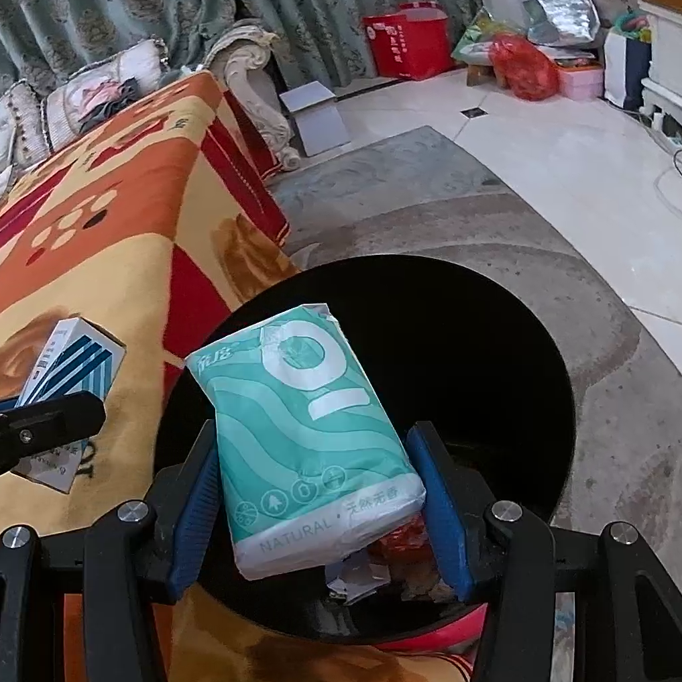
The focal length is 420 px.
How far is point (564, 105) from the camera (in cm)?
119.3
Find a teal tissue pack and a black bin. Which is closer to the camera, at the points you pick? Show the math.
Teal tissue pack: pixel (312, 441), depth ≈ 10.1 cm
Black bin: pixel (543, 361), depth ≈ 17.0 cm
Comparison: 10.1 < 17.0
Answer: teal tissue pack
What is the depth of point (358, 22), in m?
1.650
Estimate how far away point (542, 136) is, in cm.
109.9
